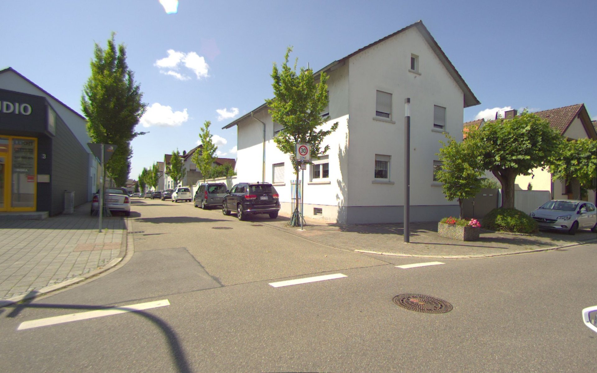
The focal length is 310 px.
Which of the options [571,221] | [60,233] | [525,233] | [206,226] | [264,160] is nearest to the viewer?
[60,233]

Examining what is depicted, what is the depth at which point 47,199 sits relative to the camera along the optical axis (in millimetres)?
12348

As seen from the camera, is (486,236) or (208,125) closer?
(486,236)

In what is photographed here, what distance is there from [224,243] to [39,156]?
30.8 feet

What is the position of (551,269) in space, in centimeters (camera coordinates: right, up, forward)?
(563, -174, 687)

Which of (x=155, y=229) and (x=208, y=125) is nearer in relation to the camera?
(x=155, y=229)

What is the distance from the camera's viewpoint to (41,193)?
40.0ft

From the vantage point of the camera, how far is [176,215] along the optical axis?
627 inches

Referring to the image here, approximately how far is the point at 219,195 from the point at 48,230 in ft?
39.1

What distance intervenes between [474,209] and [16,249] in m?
20.6

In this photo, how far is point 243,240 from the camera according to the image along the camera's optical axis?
9.03m

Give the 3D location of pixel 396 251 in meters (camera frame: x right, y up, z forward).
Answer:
(2.63, -1.66, 8.41)

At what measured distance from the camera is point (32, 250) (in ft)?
23.5

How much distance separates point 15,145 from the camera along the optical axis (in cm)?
1182

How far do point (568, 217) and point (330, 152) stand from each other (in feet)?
35.5

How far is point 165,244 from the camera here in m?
8.30

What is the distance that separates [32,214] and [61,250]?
5424 millimetres

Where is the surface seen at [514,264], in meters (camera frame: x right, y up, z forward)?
(5.08, -1.72, 7.27)

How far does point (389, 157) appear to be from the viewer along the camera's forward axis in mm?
14539

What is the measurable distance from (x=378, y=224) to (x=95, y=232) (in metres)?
10.7

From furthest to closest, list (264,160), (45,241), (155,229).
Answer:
1. (264,160)
2. (155,229)
3. (45,241)

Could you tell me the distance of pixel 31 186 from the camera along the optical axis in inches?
473

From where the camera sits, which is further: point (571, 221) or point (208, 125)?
point (208, 125)
